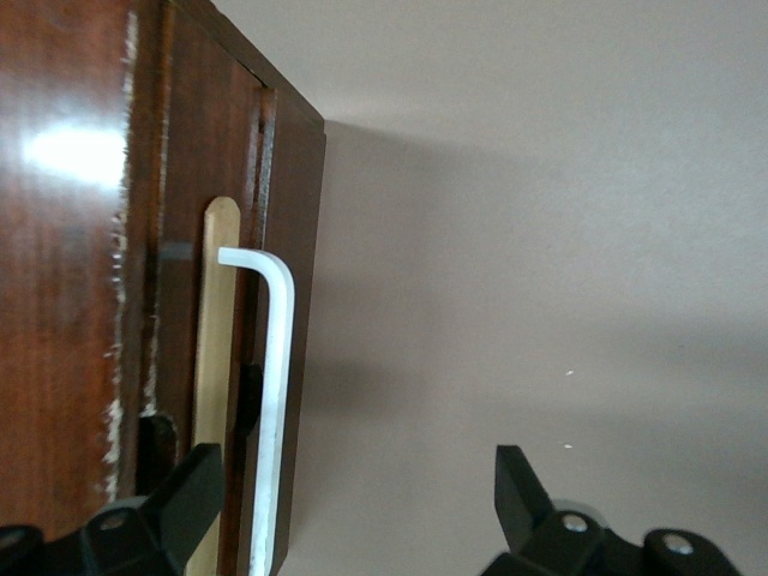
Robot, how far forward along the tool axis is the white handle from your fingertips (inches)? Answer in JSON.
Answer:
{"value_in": 1.4}
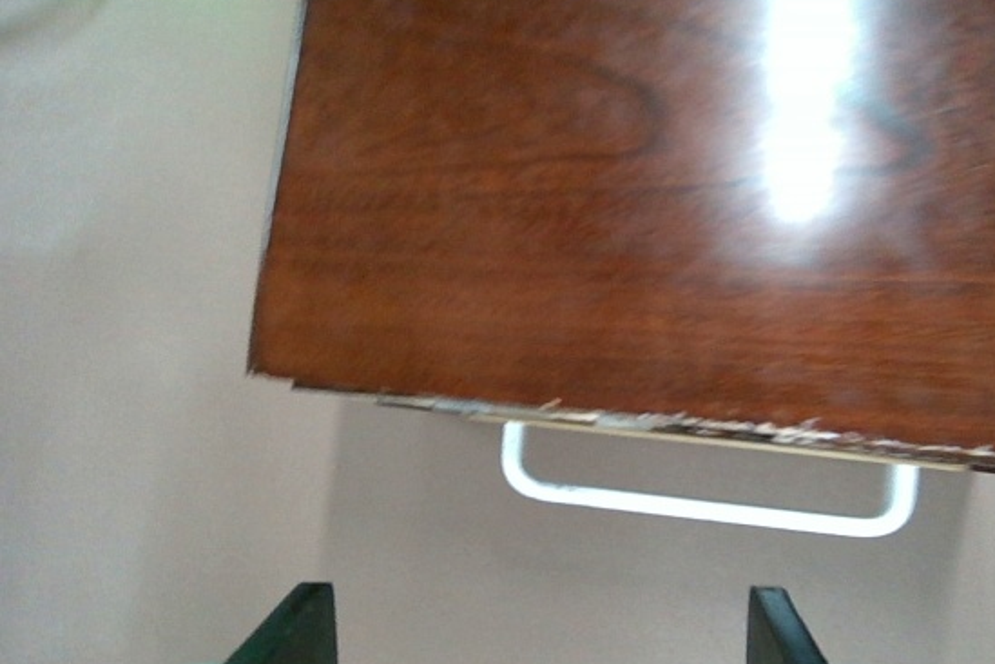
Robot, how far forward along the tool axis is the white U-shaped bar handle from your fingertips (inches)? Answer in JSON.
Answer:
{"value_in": 10.3}
